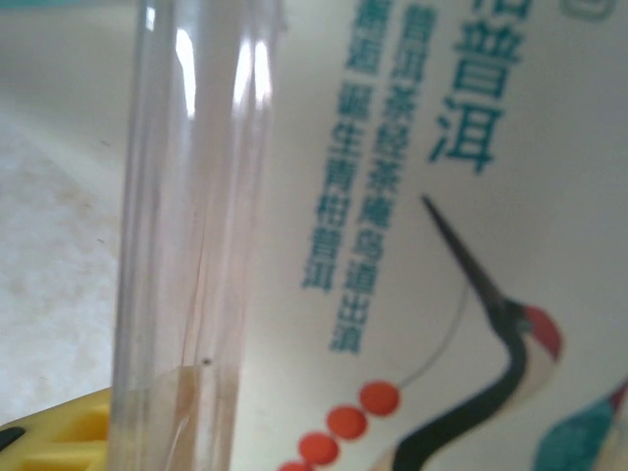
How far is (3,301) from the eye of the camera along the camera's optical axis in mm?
363

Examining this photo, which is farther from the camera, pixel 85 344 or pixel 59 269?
pixel 59 269

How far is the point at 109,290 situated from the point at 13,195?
0.634 ft

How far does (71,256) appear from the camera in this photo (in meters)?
0.383

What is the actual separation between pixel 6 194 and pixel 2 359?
0.660 ft

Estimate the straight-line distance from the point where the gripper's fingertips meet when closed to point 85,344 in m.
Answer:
0.318

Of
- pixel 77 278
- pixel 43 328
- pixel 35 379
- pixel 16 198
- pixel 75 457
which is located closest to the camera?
pixel 75 457

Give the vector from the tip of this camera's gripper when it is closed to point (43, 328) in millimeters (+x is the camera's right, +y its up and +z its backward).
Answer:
(-246, -45, -253)

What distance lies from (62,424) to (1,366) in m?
0.359

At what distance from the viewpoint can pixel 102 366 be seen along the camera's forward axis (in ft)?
1.060

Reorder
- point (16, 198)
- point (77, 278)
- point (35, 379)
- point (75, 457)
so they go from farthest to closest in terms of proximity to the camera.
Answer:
point (16, 198), point (77, 278), point (35, 379), point (75, 457)

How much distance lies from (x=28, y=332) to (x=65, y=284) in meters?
0.050

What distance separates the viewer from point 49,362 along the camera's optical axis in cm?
32.9

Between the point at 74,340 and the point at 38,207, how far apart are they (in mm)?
175

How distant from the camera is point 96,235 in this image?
0.394 metres

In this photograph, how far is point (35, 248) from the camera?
0.392m

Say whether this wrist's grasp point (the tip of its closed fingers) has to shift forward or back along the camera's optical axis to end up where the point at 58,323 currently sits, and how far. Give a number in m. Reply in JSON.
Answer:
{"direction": "forward", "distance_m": 0.254}

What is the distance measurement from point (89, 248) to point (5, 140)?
233mm

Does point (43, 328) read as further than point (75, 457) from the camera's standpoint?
Yes

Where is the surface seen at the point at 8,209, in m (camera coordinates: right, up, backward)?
(-0.339, 0.033, -0.422)

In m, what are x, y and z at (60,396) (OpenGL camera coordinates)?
(-0.208, -0.129, -0.313)

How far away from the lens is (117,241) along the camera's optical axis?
387 mm

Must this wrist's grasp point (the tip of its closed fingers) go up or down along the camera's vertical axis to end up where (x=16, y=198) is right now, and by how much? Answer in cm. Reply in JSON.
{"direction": "up", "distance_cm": 8.2}

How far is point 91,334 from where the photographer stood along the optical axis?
13.32 inches

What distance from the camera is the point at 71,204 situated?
418 mm

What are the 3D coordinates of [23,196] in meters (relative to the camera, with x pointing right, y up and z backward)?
(-0.328, 0.048, -0.431)

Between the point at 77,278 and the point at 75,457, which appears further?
the point at 77,278
